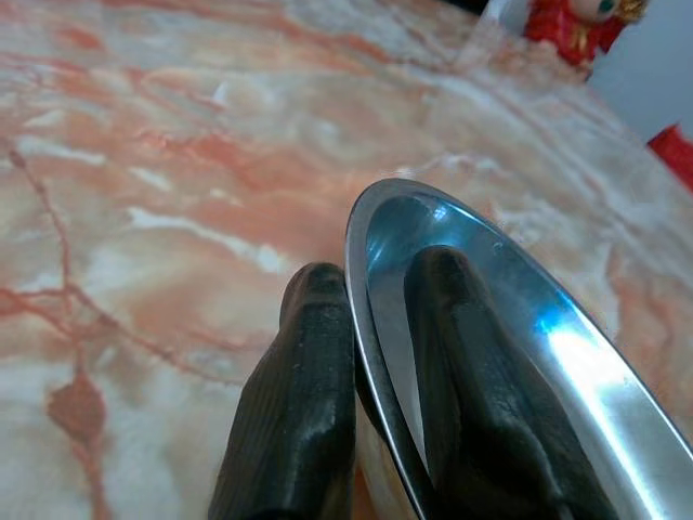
Estimate how far from the lens point (x=600, y=434) is.
a: 14.1 inches b: 3.9 inches c: 7.4 inches
-> c
From the camera, how far is point (x=399, y=129)?
a: 79.2 inches b: 24.8 inches c: 44.3 inches d: 13.9 inches
-> d
Could you check which is nearer to the camera, point (x=462, y=120) or point (x=20, y=144)?
a: point (x=462, y=120) b: point (x=20, y=144)
-> b
From where this photo was taken, how far away is point (x=141, y=62)?
a: 11.4 inches b: 3.3 inches c: 6.1 inches d: 21.3 inches
-> a
Distance from point (x=600, y=434) to point (x=399, y=129)?
a: 16.0 inches b: 10.0 inches
-> b
